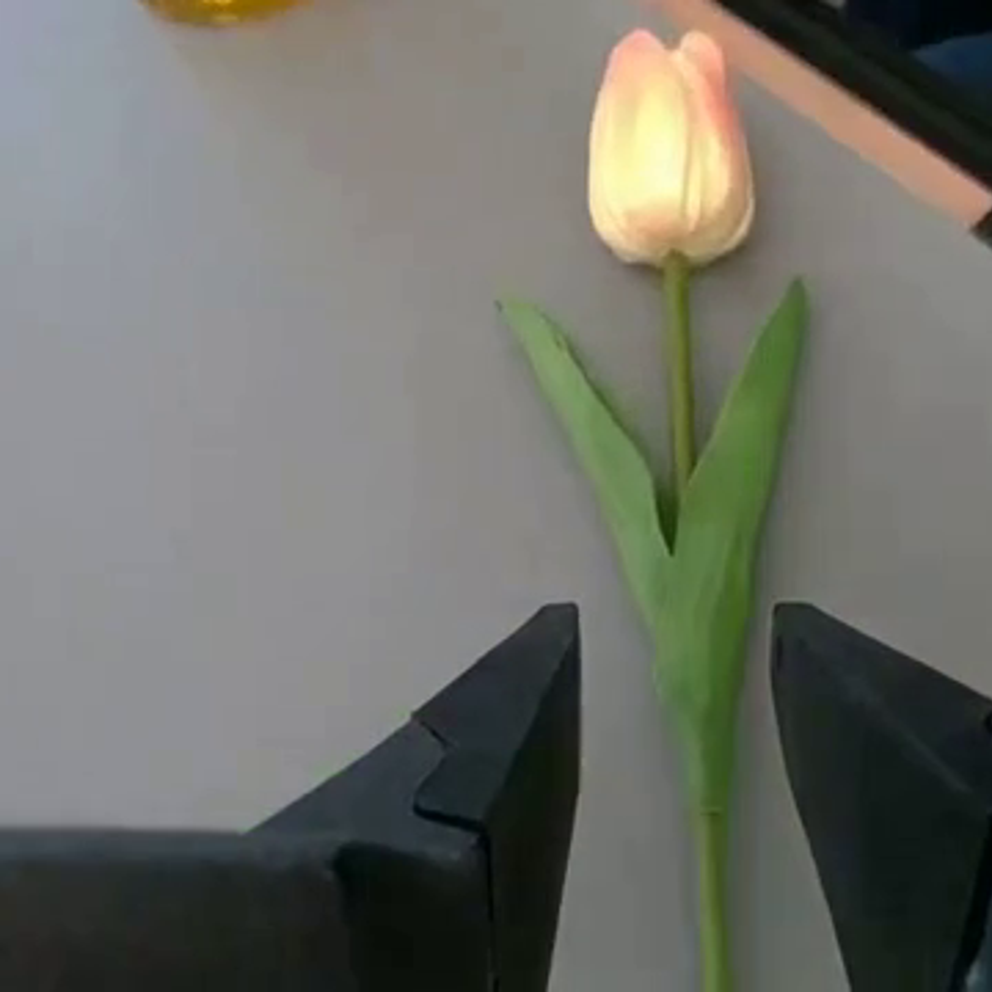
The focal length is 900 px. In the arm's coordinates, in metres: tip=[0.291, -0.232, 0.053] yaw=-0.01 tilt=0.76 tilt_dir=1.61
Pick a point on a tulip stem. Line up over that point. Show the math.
Tulip stem: pixel (695, 723)
Where the gripper would land: (670, 729)
Error right in the picture ≈ 0.005 m
Error up in the picture ≈ 0.001 m
Picture right, in the arm's axes = (cos(yaw), sin(yaw)) = (cos(-0.01), sin(-0.01)) = (1.000, -0.010)
Picture up, in the arm's axes = (-sin(yaw), cos(yaw)) = (0.010, 1.000)
Move = error right · picture right + error up · picture up = 0.005 · (1.000, -0.010) + 0.001 · (0.010, 1.000) = (0.005, 0.001) m
Goal = tip + move = (0.291, -0.232) + (0.005, 0.001) = (0.296, -0.231) m
Length of the move = √(0.005² + 0.001²) = 0.005 m
Lined up before the move (within 0.02 m)? 0.005 < 0.02, so yes
